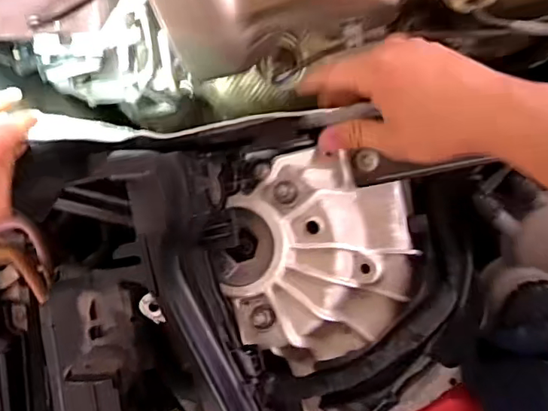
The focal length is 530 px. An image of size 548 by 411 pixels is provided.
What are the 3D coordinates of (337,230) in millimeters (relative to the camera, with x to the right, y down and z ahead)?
(56, 22, 462)

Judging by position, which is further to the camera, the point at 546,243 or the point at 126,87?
the point at 126,87

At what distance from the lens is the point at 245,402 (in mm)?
433

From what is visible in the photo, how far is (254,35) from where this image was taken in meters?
0.467

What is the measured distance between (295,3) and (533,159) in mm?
240

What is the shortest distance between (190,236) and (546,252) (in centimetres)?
33.4

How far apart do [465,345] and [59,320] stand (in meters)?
0.365

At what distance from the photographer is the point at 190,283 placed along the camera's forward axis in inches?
16.34

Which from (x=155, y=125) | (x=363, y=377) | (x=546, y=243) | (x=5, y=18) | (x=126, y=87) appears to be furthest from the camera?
(x=155, y=125)

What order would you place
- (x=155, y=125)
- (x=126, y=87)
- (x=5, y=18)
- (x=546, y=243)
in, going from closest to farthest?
(x=5, y=18)
(x=546, y=243)
(x=126, y=87)
(x=155, y=125)

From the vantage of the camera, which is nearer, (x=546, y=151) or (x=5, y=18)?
(x=546, y=151)

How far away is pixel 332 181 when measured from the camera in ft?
1.631

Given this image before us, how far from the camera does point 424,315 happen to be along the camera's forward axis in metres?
0.460

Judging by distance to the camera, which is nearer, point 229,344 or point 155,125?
point 229,344

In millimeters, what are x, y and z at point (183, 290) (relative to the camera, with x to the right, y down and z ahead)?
(-70, 66, 412)

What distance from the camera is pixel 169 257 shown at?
40.7 cm

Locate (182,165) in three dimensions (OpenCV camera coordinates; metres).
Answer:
(-0.068, -0.029, 0.400)

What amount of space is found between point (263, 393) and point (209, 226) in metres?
0.149

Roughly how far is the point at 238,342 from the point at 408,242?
188 mm

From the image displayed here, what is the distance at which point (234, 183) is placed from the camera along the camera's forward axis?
0.459 meters

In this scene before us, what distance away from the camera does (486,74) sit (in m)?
0.332

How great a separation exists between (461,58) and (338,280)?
20.5 centimetres

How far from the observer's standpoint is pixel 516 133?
301 millimetres
